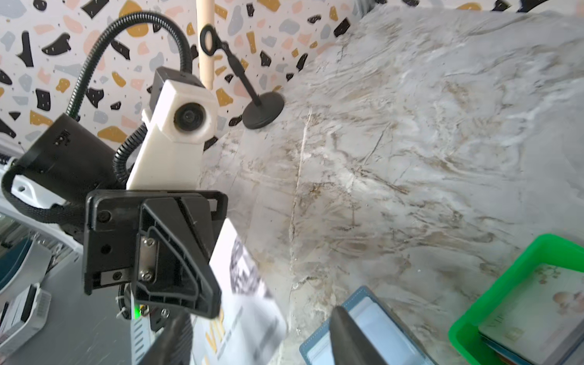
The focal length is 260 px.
Quick one: depth of point [495, 98]? Give it in centimetres.
42 cm

Quick one: depth of point [327, 30]? Give it in centimetres.
76 cm

Quick one: depth of point [310, 112]? Give it in centimetres.
57 cm

Quick one: depth of point [201, 136]? Give it in centimetres.
16 cm

